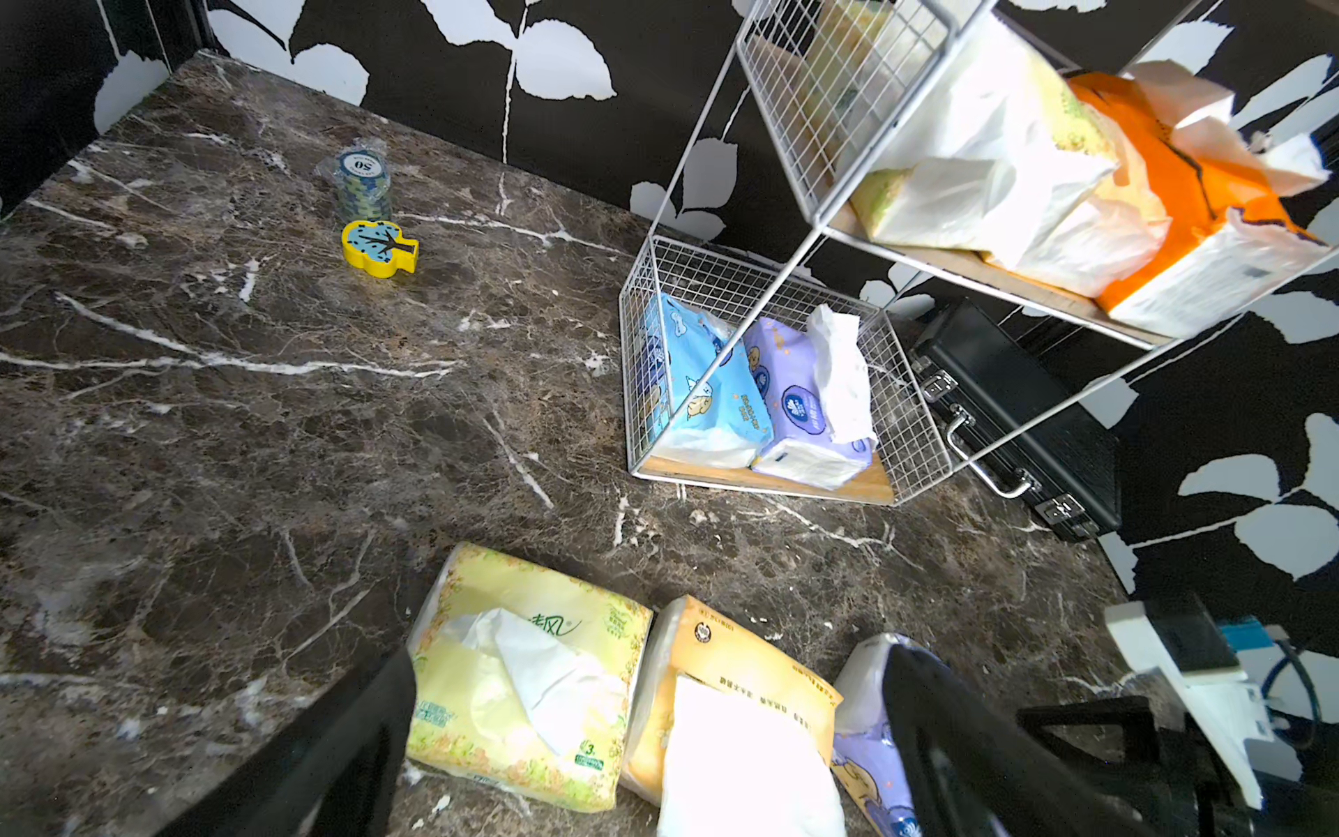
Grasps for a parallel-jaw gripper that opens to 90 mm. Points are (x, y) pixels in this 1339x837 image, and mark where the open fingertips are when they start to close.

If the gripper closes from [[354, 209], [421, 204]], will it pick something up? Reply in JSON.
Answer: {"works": false, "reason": "finger_hits_object"}

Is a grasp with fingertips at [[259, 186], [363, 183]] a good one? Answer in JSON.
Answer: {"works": false, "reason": "finger_hits_object"}

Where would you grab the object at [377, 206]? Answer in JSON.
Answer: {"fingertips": [[319, 207], [406, 206]]}

